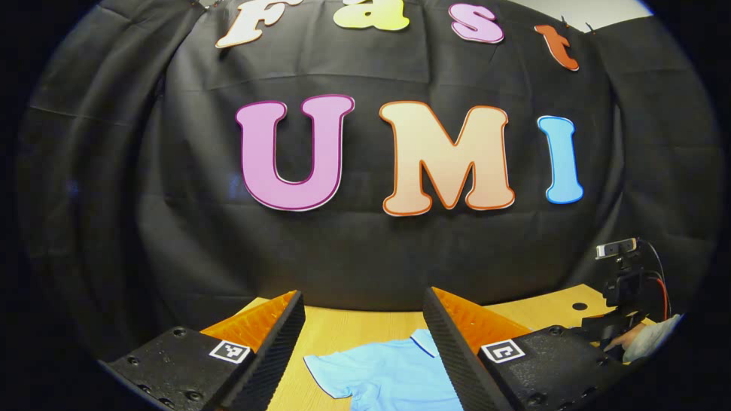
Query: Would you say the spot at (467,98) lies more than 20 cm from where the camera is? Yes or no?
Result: yes
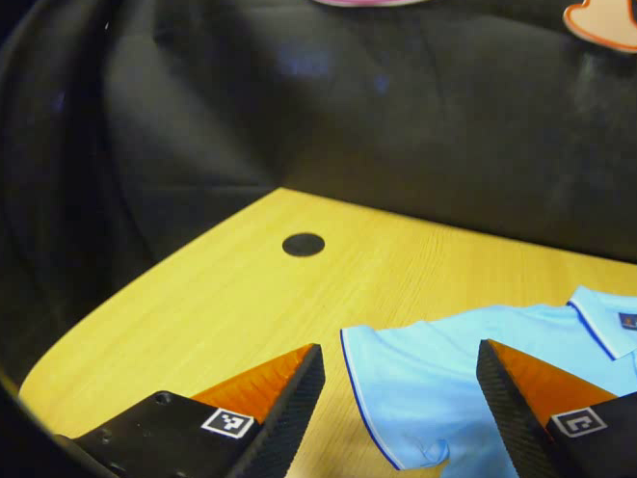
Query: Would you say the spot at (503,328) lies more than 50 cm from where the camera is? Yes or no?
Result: no
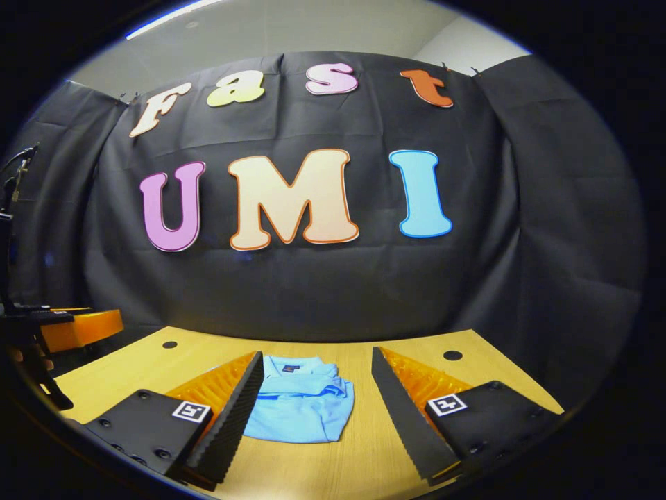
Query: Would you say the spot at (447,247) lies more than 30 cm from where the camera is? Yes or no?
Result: yes
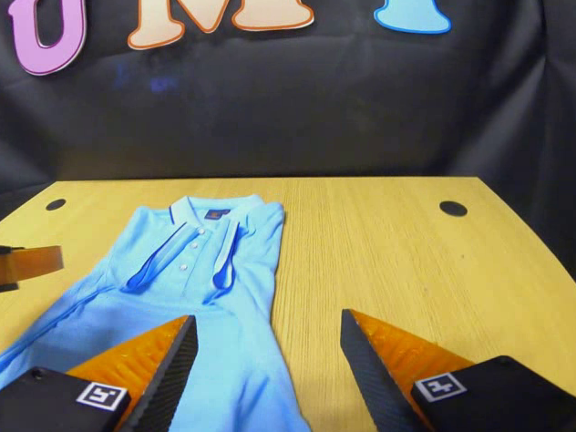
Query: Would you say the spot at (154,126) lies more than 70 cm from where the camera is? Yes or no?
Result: no
